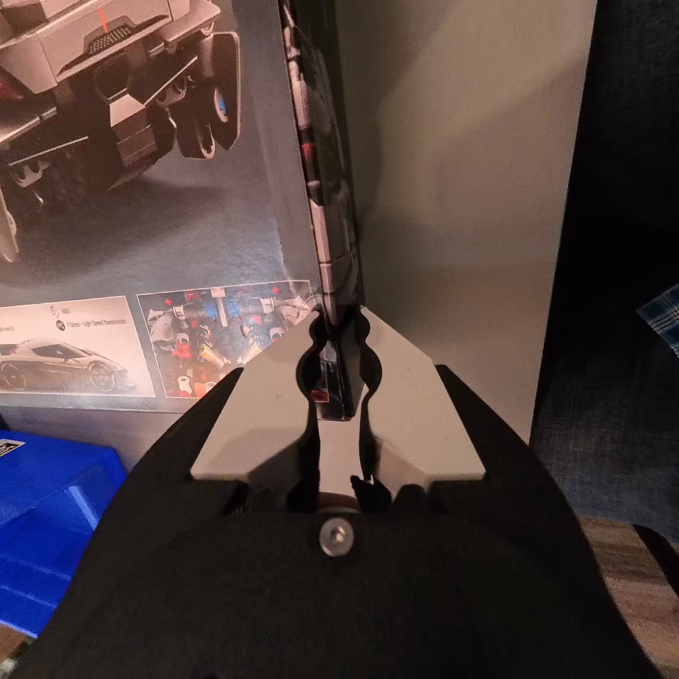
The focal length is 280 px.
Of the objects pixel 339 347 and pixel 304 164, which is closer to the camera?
pixel 304 164

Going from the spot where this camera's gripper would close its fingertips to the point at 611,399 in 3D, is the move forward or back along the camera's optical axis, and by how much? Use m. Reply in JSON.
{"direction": "forward", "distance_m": 0.059}

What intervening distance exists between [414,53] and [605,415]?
26.5 cm

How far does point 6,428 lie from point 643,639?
217.1 cm

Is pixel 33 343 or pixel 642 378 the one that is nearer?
pixel 33 343

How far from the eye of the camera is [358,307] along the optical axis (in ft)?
0.426

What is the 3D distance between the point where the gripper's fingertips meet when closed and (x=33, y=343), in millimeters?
192

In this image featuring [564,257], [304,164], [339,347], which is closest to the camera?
[304,164]

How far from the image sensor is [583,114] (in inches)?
6.60

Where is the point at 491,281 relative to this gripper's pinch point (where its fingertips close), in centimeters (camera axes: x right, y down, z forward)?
(8.7, -1.8, 1.2)

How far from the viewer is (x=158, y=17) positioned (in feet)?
0.323

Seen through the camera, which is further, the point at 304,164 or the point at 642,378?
the point at 642,378

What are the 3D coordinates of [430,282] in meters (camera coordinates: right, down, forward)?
(0.055, -0.035, 0.172)

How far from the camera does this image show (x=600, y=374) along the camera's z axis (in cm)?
21.4

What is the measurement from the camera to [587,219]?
20.8 cm

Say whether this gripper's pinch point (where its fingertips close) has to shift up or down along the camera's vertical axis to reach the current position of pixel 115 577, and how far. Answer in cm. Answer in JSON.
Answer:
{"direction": "down", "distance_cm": 5.5}

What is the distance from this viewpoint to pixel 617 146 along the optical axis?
0.172 metres

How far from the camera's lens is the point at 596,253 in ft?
0.717

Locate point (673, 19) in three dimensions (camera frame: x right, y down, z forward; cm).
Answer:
(15.9, -15.2, 13.5)

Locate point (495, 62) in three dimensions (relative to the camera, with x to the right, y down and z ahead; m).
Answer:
(0.070, -0.125, 0.128)

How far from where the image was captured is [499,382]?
0.185 metres

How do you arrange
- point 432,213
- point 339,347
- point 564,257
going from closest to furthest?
1. point 339,347
2. point 432,213
3. point 564,257

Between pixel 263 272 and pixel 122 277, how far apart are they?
0.078m

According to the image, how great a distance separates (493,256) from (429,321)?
51 millimetres

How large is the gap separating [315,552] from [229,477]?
2.6cm

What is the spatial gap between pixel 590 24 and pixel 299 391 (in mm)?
188

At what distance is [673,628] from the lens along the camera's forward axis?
1.111 metres
